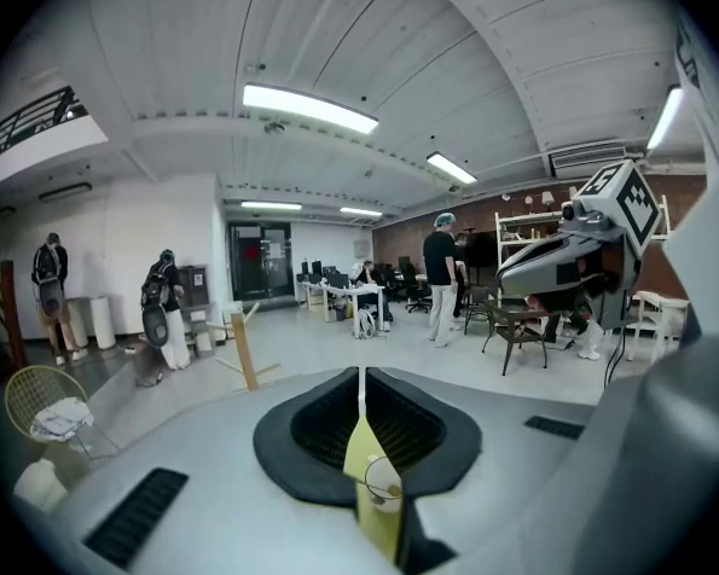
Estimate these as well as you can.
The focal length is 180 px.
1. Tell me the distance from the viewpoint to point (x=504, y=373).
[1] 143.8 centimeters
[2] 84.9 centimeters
1
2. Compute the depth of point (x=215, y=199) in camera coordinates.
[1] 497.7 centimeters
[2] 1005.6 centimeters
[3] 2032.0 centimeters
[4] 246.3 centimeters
4
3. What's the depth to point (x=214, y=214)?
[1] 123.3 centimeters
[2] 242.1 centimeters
2
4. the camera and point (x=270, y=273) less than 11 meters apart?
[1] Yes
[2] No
1
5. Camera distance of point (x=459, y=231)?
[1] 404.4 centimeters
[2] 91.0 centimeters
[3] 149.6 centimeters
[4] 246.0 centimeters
1
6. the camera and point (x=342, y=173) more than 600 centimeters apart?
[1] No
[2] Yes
1
